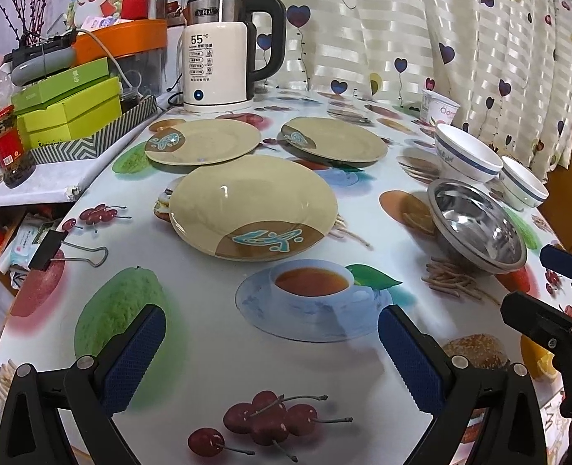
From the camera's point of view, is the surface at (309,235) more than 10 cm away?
yes
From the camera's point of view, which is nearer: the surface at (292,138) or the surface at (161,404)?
the surface at (161,404)
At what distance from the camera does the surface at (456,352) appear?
approx. 14.0 cm
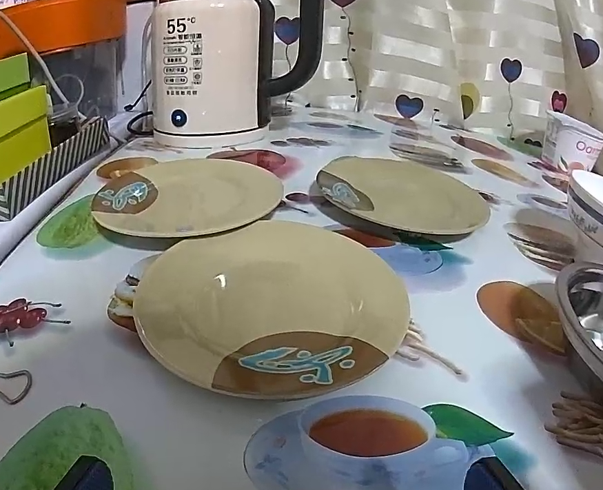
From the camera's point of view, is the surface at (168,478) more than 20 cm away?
no
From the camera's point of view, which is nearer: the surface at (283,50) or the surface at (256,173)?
the surface at (256,173)
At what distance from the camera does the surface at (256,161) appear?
approx. 43.4 cm
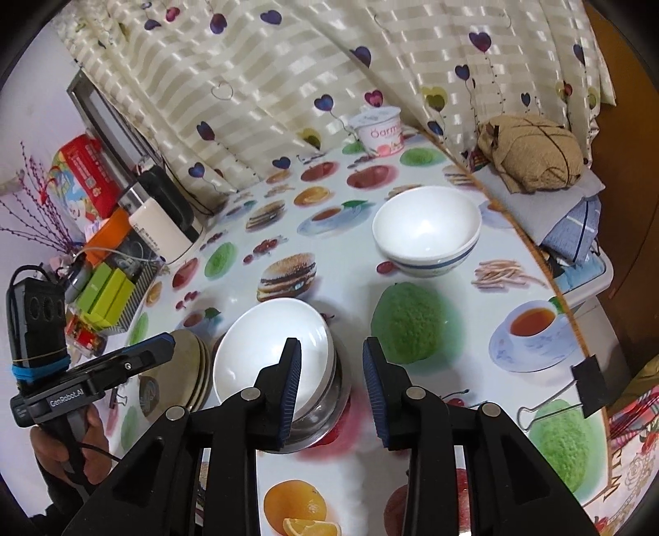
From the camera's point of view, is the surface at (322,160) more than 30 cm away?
yes
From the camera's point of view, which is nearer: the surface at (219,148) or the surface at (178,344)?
the surface at (178,344)
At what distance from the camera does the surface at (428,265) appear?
approx. 20.6 cm
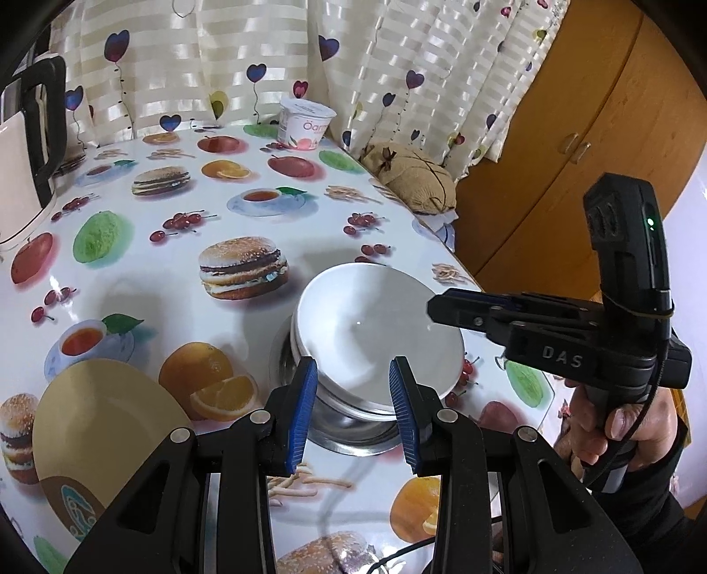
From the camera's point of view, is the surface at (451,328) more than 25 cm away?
no
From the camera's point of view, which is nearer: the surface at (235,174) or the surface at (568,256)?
the surface at (235,174)
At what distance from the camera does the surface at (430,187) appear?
approx. 68.3 cm
